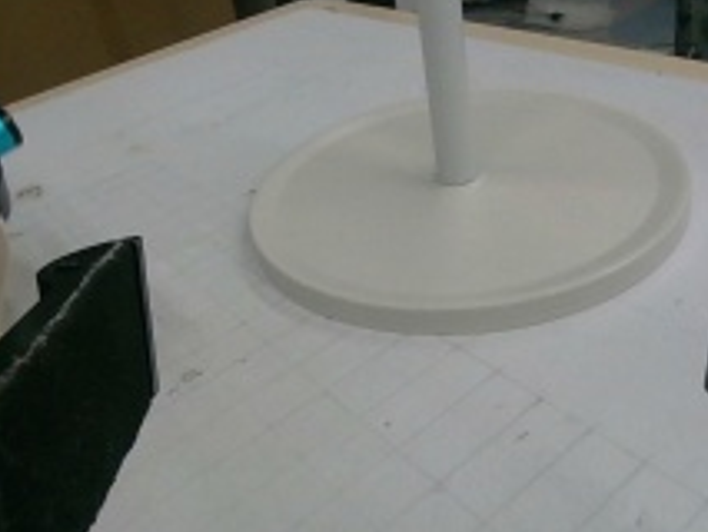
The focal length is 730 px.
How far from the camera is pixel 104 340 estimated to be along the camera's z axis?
0.271ft

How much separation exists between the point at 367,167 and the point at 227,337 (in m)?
0.13

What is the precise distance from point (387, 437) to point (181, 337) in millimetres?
107

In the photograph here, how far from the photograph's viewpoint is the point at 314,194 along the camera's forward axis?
0.36 m

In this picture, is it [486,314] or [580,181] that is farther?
[580,181]

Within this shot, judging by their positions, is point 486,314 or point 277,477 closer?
point 277,477

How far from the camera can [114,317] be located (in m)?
0.09

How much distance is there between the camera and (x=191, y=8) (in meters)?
2.01

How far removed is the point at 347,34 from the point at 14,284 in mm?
371

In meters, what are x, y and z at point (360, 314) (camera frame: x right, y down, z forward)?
(0.003, 0.019, 0.285)

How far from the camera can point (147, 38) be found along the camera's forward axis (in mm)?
1977

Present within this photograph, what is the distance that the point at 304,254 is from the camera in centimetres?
31.8

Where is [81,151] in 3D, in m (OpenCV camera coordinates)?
(-0.189, -0.080, 0.498)

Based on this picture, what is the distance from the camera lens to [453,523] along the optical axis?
207mm

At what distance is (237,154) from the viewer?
0.45m

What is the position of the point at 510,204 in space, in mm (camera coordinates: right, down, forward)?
(70, -28, 324)

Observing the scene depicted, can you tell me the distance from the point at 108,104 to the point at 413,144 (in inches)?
11.69

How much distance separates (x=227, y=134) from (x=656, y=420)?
336 mm

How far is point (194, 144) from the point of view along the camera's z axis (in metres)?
0.47

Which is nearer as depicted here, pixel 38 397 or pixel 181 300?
pixel 38 397

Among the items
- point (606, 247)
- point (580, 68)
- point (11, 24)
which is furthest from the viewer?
point (11, 24)

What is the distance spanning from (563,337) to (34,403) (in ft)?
0.73

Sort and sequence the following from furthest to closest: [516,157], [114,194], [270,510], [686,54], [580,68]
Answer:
[686,54], [580,68], [114,194], [516,157], [270,510]
